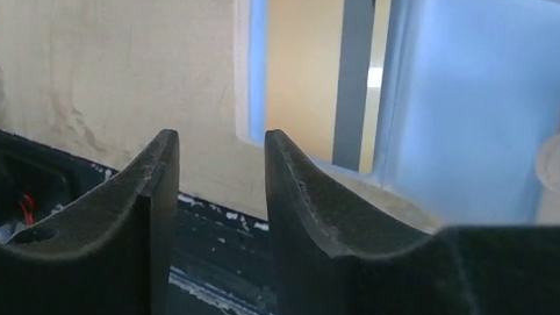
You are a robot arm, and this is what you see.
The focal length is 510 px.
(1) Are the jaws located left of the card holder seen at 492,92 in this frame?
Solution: yes
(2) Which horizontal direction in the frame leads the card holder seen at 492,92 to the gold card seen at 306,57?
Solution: left
